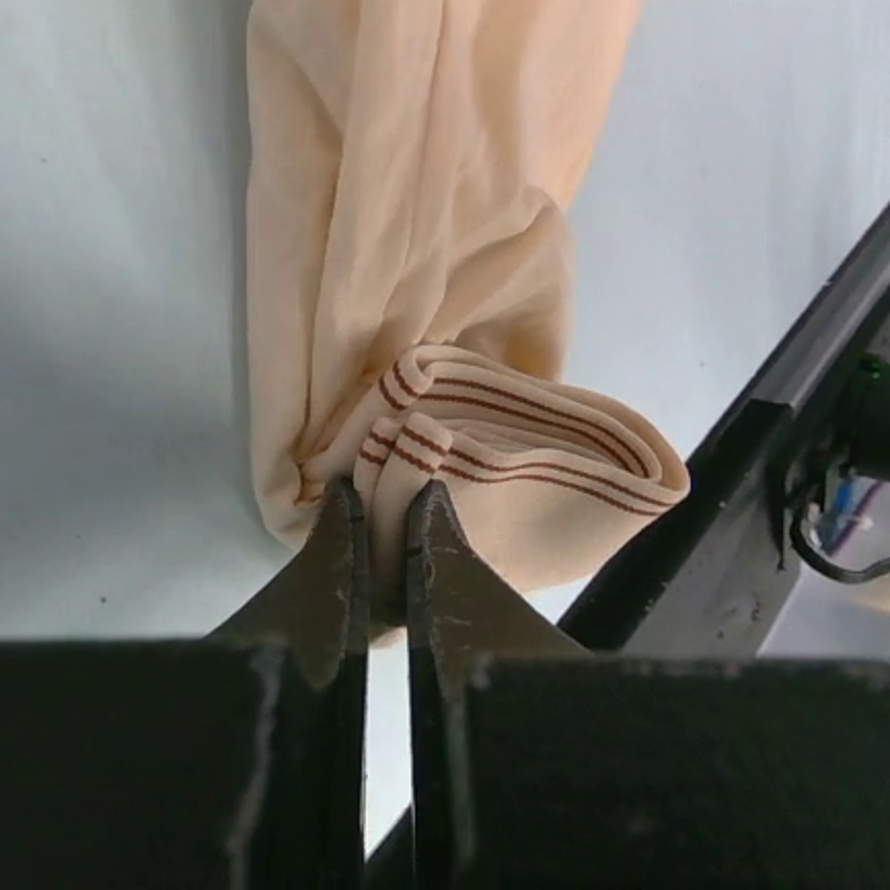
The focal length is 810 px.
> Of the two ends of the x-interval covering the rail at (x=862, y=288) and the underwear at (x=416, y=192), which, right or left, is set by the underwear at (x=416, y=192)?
Left.
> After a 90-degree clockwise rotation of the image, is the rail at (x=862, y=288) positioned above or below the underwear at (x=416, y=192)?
Below.
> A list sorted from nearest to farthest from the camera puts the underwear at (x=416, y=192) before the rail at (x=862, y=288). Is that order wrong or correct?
Correct.
